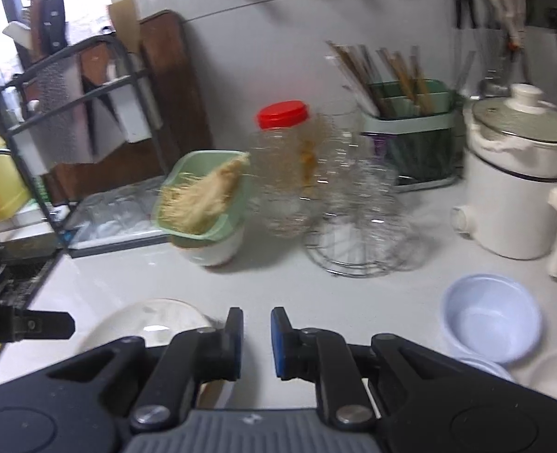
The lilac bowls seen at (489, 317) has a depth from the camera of 13.4 inches.
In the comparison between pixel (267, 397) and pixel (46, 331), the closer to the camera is pixel (46, 331).
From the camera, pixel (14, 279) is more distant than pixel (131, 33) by 10.7 inches.
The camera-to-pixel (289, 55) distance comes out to 21.8 inches.
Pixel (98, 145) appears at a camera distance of 19.8 inches.
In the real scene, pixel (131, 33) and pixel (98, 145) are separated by 7.6 inches, point to point.
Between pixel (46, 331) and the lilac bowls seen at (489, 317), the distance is 16.7 inches.
